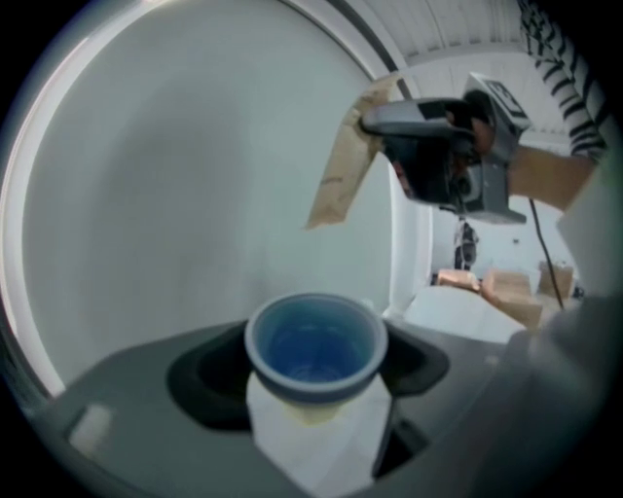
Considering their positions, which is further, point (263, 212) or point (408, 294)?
point (408, 294)

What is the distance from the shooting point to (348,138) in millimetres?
108

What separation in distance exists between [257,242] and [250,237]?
0.018 m

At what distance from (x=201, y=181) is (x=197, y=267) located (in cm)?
15.0

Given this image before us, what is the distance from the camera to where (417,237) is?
0.945 m

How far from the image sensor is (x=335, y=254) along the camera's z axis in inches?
19.57

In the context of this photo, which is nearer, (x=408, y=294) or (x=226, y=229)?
(x=226, y=229)

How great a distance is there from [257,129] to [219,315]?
40.1 cm

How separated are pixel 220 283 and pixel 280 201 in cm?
21.6

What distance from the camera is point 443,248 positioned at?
8.530ft

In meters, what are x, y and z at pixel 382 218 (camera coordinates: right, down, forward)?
(0.430, -0.192, 0.855)

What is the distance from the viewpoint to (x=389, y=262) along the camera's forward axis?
104.1 centimetres

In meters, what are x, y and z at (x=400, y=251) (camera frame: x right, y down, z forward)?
(0.674, 0.018, 1.033)

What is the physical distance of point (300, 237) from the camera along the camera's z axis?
377 millimetres

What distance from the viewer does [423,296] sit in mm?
1120

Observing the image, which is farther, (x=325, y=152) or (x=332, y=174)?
(x=325, y=152)

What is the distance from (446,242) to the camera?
2.566 meters

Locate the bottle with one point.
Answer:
(314, 351)
